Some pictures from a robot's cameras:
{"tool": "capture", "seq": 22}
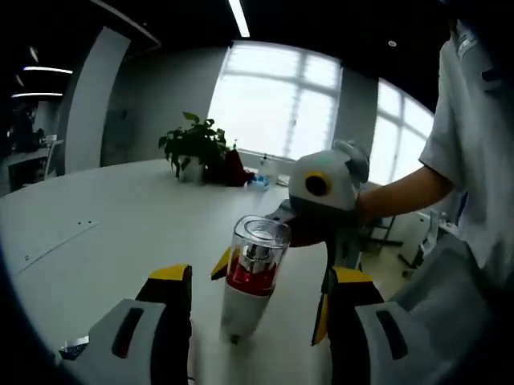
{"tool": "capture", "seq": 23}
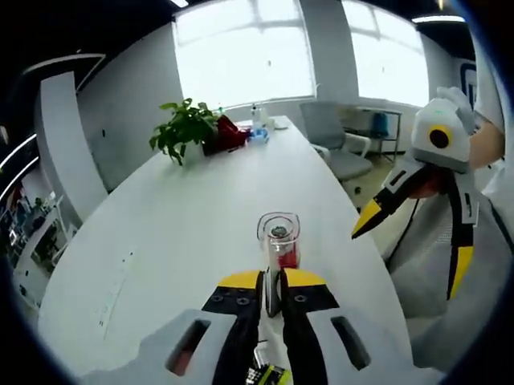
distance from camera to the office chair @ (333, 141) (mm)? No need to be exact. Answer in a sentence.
The estimated depth of the office chair @ (333, 141) from the camera is 1489 mm.
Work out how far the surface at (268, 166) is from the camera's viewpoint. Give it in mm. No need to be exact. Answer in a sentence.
As far as I can tell, the surface at (268, 166) is 648 mm from the camera.
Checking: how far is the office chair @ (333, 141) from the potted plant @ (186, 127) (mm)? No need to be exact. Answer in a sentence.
The segment joining the office chair @ (333, 141) and the potted plant @ (186, 127) has a length of 1328 mm.
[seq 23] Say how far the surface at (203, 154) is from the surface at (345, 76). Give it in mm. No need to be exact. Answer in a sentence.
The Euclidean distance from the surface at (203, 154) to the surface at (345, 76) measures 2198 mm.
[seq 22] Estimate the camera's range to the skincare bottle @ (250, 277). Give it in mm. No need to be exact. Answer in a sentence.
Relative to the camera, the skincare bottle @ (250, 277) sits at a depth of 106 mm.
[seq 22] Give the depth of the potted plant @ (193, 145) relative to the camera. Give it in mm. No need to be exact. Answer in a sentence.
The potted plant @ (193, 145) has a depth from the camera of 743 mm.
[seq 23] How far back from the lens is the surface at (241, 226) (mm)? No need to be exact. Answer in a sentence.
The camera is separated from the surface at (241, 226) by 396 mm.
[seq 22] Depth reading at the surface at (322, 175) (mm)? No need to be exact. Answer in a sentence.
From where the picture was taken, the surface at (322, 175) is about 152 mm away.
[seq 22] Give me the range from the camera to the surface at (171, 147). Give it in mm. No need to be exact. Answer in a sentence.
The range from the camera to the surface at (171, 147) is 764 mm.
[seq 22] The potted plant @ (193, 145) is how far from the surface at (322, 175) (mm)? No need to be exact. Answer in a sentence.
The potted plant @ (193, 145) lies at a distance from the surface at (322, 175) of about 733 mm.
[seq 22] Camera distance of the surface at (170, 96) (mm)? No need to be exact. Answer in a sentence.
From the lens, the surface at (170, 96) is about 2098 mm away.
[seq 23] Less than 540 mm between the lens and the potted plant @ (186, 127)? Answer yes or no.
no
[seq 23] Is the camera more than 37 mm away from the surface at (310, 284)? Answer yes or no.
yes
